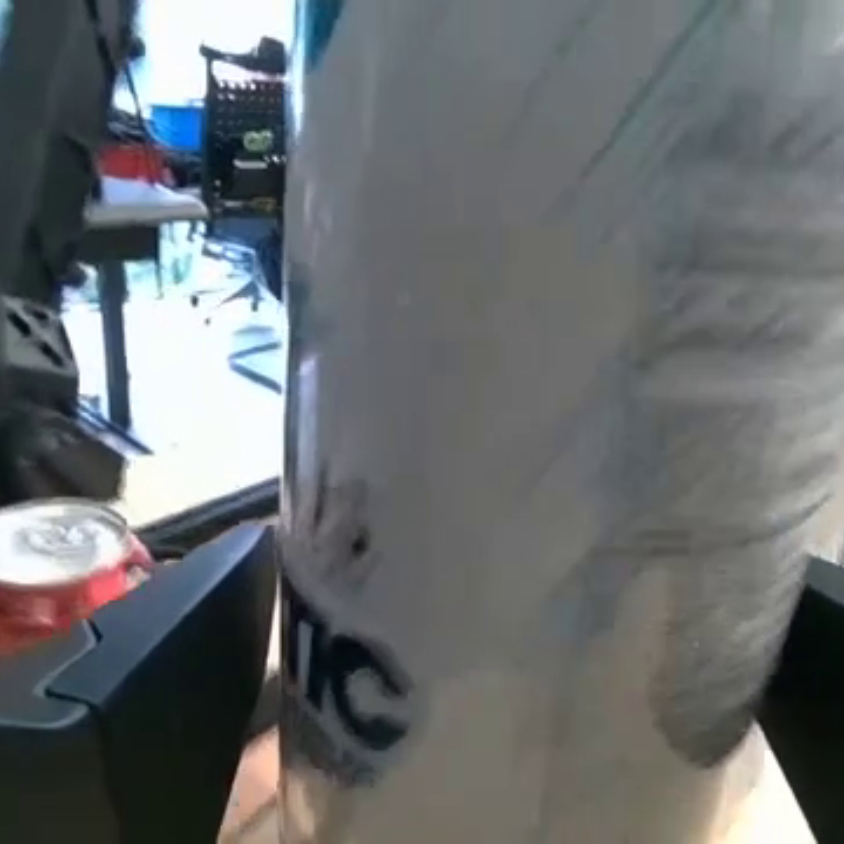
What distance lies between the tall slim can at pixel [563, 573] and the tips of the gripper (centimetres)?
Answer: That's about 4.7 centimetres.
